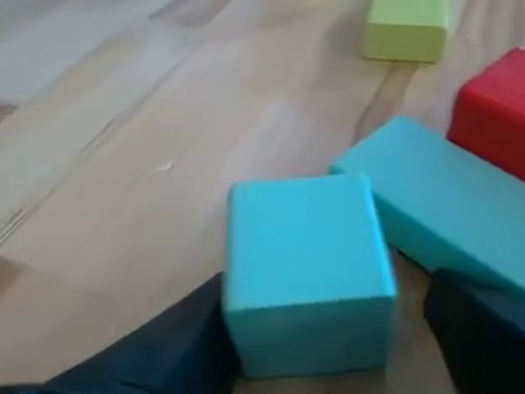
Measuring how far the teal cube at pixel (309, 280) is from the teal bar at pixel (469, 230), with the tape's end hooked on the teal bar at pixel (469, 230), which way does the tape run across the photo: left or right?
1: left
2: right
1
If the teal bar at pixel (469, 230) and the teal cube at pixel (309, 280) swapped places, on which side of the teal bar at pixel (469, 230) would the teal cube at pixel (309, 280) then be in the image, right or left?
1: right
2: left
1
